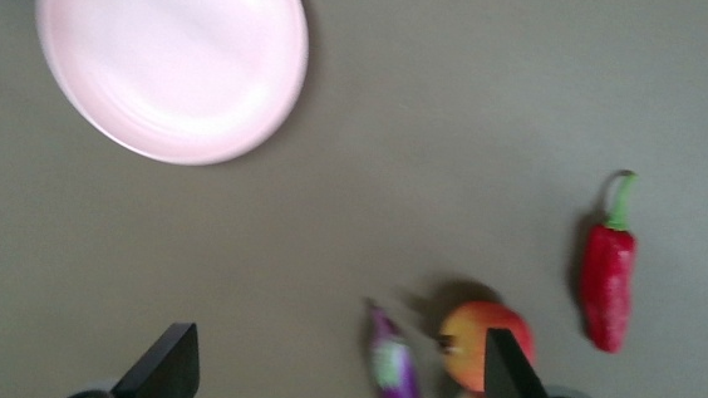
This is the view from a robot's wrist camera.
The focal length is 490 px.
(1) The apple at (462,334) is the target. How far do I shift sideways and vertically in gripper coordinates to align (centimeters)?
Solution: Move the gripper 8.6 centimeters to the right and 9.8 centimeters down.
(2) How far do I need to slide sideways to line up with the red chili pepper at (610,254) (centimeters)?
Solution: Close to 21.0 centimeters to the right.
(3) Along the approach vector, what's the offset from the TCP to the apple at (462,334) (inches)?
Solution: Roughly 9.5 inches.
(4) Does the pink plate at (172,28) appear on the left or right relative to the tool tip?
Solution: Confirmed: left.
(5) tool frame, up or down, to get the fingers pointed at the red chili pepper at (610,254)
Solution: It's down in the gripper's frame.
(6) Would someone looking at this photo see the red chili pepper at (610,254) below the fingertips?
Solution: No.
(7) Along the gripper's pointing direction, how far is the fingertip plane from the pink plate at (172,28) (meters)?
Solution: It's 0.233 meters.
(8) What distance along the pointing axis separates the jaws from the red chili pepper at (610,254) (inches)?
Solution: Approximately 9.6 inches.
